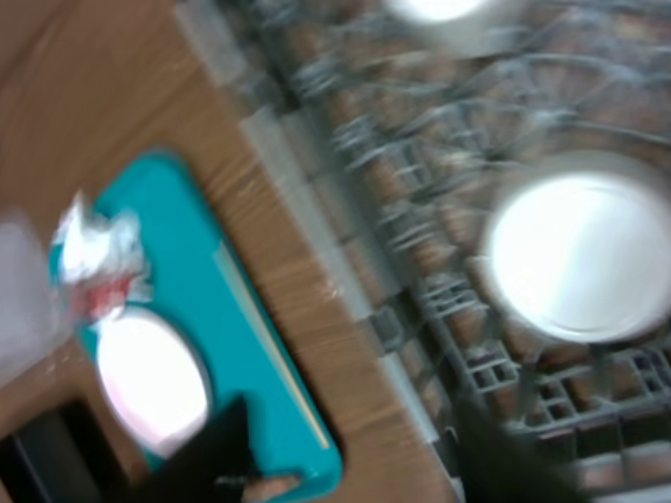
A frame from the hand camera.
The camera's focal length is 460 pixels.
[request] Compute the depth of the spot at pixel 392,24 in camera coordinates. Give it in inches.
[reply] 13.8 inches.
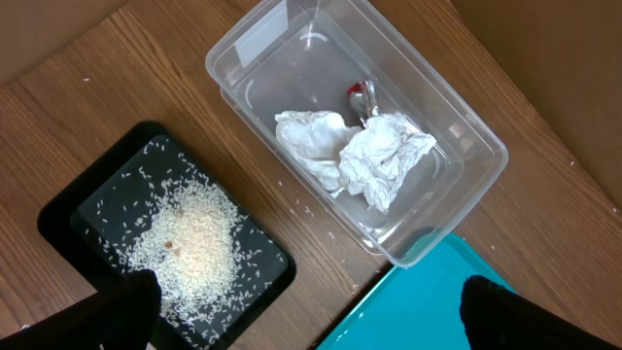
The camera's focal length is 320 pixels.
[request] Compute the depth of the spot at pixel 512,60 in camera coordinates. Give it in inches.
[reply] 17.9 inches.
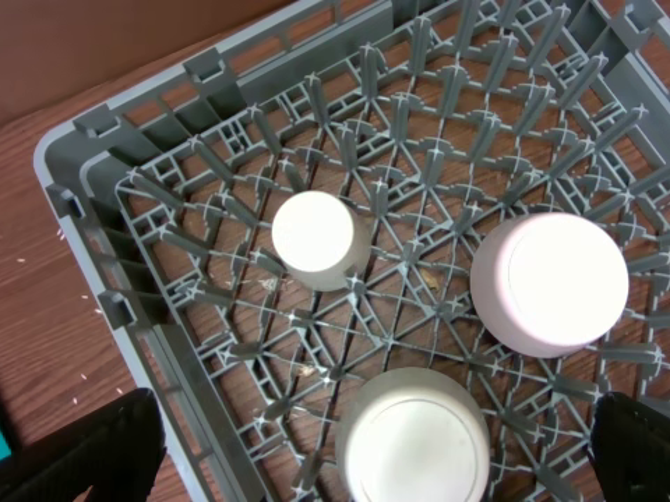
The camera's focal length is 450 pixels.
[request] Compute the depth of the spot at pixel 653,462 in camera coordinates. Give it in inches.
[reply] 2.8 inches.
